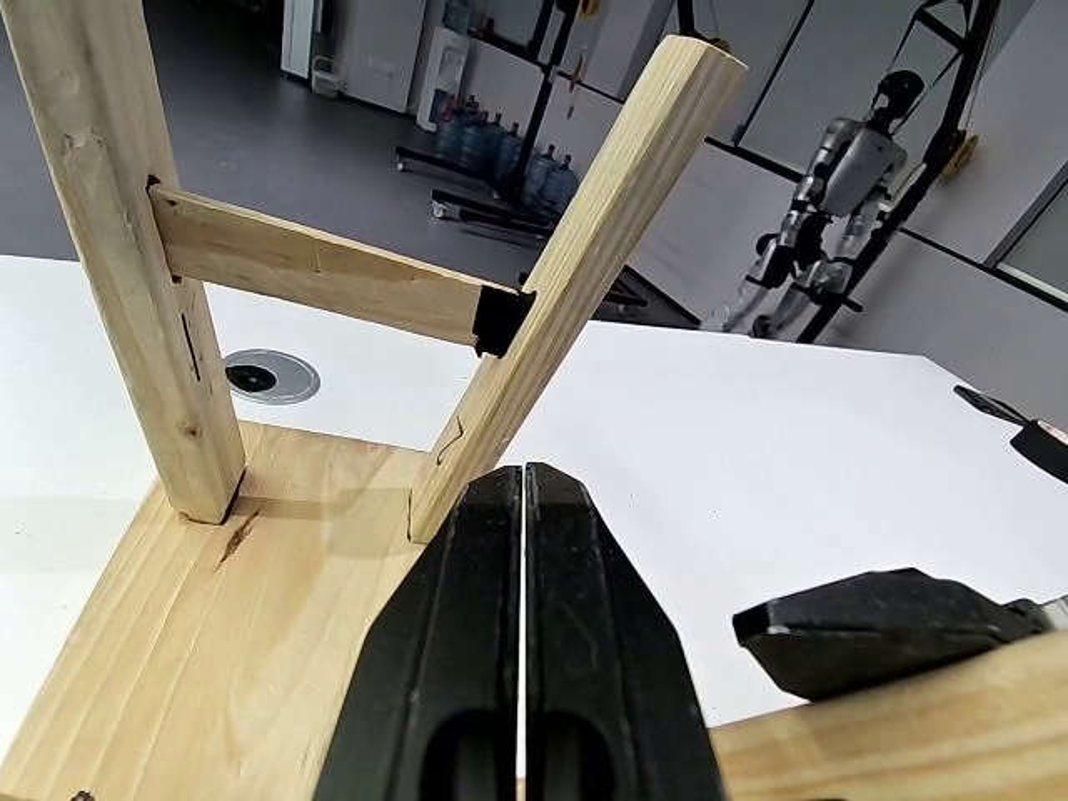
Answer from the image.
Grasp planning: width of the crossbar? Give it in centimetres.
2.5 cm
Give me the depth of the crossbar. Give it in centimetres.
16.2 cm
